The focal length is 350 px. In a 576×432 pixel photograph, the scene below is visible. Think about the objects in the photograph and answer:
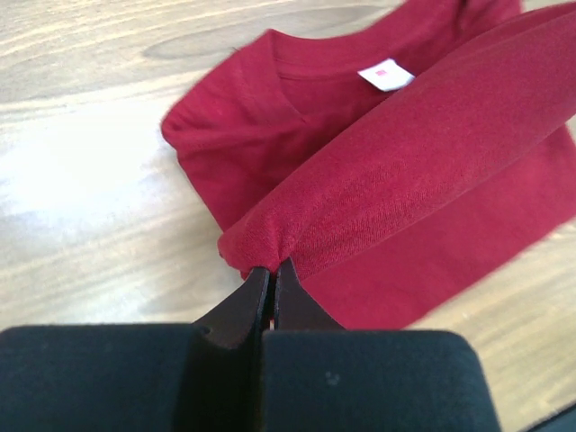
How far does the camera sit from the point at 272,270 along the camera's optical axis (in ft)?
0.42

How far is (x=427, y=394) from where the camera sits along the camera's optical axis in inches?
1.18

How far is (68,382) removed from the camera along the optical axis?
31 millimetres

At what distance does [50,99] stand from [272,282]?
173mm

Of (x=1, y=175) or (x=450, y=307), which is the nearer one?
(x=1, y=175)

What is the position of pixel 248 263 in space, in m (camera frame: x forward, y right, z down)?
(0.136, -0.016, 0.017)

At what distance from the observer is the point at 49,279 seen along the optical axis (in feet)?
0.68

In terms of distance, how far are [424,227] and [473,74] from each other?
12.7 centimetres

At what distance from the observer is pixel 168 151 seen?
21.5 centimetres

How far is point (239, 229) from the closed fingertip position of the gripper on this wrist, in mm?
21

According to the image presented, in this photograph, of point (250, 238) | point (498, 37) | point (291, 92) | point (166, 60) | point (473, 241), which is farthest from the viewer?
point (473, 241)

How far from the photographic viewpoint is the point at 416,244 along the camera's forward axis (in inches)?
10.52

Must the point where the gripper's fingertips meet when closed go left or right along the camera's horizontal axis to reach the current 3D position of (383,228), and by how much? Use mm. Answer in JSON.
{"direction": "right", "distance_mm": 48}

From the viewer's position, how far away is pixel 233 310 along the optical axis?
0.09m

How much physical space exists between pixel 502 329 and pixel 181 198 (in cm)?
29.6

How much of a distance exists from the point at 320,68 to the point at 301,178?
0.364 feet

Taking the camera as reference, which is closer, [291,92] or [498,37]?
[498,37]

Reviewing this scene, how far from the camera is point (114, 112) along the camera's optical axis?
20.4 centimetres

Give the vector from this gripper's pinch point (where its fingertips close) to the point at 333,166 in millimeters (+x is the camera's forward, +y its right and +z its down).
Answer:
(6, 25, -43)

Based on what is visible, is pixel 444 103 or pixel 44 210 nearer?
pixel 444 103

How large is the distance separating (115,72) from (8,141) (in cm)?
6.9

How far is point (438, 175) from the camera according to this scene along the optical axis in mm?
159

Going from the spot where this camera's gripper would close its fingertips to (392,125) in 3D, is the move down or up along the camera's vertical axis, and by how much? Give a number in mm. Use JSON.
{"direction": "up", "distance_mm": 62}

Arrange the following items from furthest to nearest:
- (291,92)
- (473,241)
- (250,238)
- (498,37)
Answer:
(473,241), (291,92), (498,37), (250,238)

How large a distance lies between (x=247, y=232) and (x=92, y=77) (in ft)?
0.46

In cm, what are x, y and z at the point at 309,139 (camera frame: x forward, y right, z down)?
(22.9, 1.2, -5.3)

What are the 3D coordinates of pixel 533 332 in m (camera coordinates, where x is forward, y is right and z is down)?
(0.324, 0.226, 0.104)
